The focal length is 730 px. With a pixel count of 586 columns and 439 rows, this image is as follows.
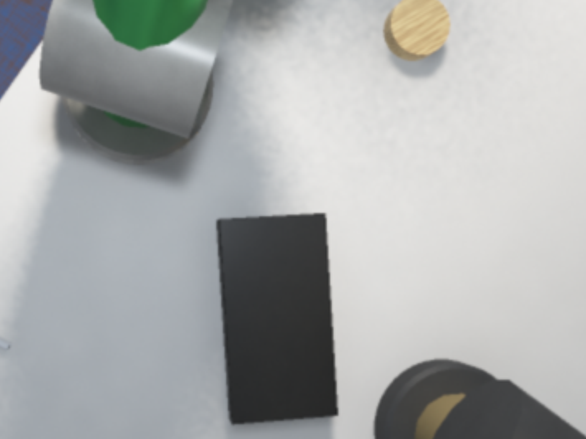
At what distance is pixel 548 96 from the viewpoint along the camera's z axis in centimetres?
69.7

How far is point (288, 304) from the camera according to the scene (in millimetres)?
614

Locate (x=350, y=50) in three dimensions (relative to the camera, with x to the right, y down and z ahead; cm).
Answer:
(4.8, -14.6, 66.1)

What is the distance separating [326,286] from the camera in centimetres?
62.1

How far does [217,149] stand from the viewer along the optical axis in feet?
2.074

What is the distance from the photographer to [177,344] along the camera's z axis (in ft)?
2.022

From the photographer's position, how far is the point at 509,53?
69.1cm

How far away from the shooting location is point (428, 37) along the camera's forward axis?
2.147 feet

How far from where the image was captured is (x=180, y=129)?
479 millimetres

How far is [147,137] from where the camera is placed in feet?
1.921
